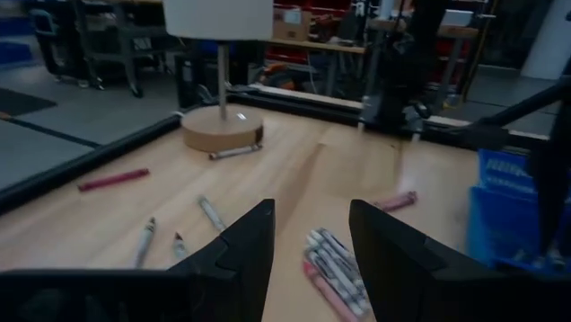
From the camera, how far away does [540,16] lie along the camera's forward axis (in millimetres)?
4412

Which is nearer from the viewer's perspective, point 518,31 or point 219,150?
point 219,150

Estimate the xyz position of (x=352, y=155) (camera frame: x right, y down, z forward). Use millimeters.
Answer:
(112, -10, 489)

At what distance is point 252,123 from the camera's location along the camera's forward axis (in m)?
0.498

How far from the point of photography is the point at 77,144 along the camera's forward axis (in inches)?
86.46

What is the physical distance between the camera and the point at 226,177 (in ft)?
1.317

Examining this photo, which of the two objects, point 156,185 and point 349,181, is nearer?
point 156,185

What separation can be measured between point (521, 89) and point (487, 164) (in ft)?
17.272

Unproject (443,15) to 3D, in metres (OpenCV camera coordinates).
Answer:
(0.258, -0.238, 0.471)

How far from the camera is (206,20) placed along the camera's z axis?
381mm

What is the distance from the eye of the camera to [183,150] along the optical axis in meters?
0.464

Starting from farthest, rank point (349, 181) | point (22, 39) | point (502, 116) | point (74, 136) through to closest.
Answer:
point (22, 39), point (74, 136), point (502, 116), point (349, 181)

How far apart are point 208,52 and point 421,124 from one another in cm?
298.4

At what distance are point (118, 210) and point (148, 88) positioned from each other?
370.0 cm

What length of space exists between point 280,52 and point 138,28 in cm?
162.8

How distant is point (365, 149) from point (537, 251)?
0.271 metres

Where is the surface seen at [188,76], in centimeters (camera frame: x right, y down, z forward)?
(-98.6, -86.6, 297.8)

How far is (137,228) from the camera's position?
0.980 feet

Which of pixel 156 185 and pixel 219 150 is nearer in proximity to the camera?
pixel 156 185

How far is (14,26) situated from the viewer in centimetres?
383.4

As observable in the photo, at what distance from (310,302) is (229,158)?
26.6 cm

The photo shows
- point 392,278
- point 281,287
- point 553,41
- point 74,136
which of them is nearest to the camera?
point 392,278

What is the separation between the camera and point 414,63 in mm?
500
